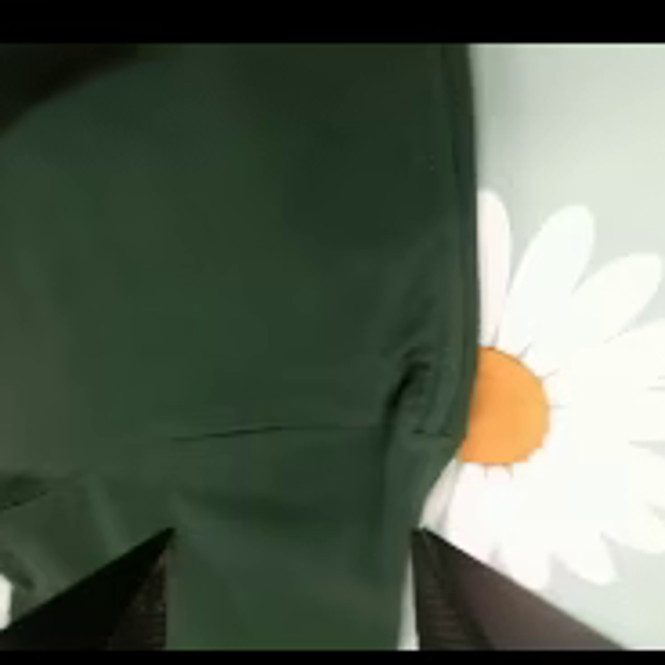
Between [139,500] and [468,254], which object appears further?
[139,500]

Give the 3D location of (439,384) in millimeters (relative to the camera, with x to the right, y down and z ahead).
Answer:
(31, 15, 241)

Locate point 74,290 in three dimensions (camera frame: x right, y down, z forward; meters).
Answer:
(-0.092, -0.015, 0.292)

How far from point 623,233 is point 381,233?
6.3 centimetres

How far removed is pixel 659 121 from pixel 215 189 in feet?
0.40

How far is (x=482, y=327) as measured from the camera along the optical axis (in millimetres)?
233

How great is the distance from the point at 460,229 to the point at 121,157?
0.11 m

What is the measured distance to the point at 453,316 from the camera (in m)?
0.23

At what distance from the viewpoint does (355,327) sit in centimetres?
25.1

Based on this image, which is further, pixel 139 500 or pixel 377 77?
pixel 139 500

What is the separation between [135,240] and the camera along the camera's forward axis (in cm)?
27.2

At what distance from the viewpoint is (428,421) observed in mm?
246

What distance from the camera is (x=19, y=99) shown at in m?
0.27

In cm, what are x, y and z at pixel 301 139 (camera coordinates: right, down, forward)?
(-0.9, -5.3, 23.3)

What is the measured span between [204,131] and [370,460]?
0.11m

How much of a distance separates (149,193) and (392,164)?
0.267 ft

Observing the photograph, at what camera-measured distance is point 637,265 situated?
210mm

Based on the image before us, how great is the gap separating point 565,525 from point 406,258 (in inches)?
3.61

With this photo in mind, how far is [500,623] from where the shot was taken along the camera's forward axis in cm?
14.0

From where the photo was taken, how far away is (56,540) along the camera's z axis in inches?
13.95
